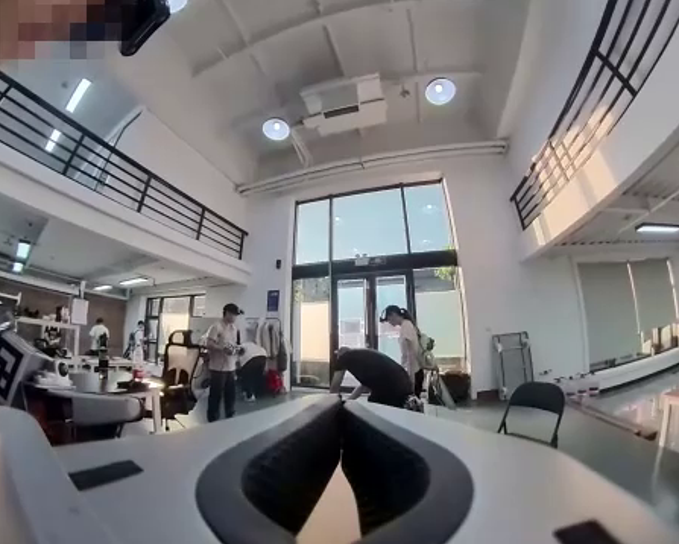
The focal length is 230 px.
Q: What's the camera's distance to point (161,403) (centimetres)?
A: 139.0 cm
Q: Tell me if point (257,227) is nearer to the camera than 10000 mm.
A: yes
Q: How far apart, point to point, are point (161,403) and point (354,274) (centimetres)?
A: 335.9 cm
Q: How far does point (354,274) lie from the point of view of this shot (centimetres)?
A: 412.8 cm
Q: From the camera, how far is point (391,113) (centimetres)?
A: 397.0 cm
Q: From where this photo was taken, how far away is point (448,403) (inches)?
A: 106.4 in
